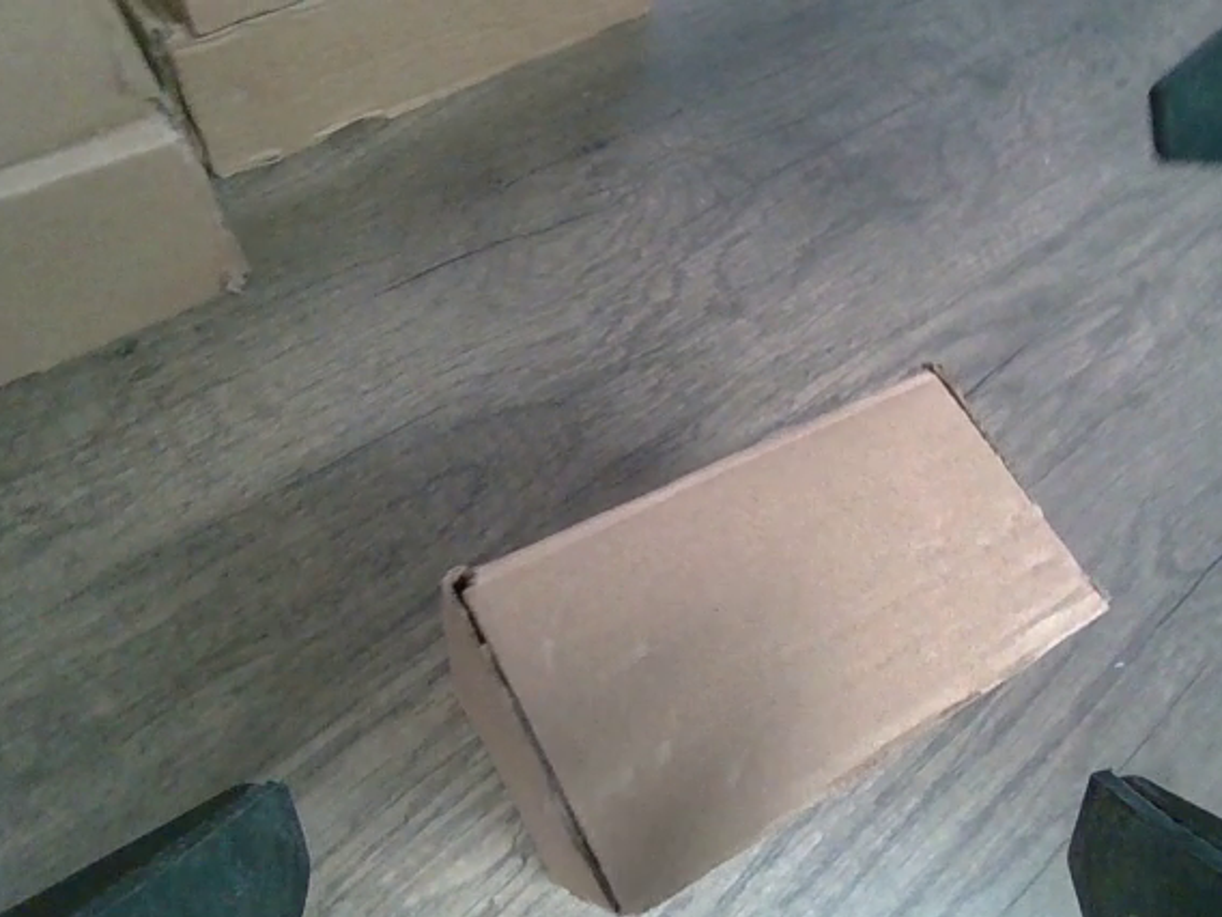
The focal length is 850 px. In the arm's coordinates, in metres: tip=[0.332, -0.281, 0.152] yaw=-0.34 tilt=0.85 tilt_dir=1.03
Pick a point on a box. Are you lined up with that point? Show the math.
Box: at (678, 668)
Where the gripper would land if lowered straight down: (634, 842)
Offset right in the picture ≈ 0.007 m
Offset up in the picture ≈ 0.027 m
Picture right, in the arm's axes = (cos(yaw), sin(yaw)) = (cos(-0.34), sin(-0.34)) = (0.943, -0.333)
Picture up, in the arm's axes = (-sin(yaw), cos(yaw)) = (0.333, 0.943)
Move = offset right * picture right + offset up * picture up = 0.007 * (0.943, -0.333) + 0.027 * (0.333, 0.943) = (0.016, 0.023) m
Target = tip + move = (0.332, -0.281) + (0.016, 0.023) = (0.348, -0.258) m
Length of the move = sqrt(0.016^2 + 0.023^2) = 0.028 m
Lined up (within 0.02 m)? 0.028 >= 0.02, so no
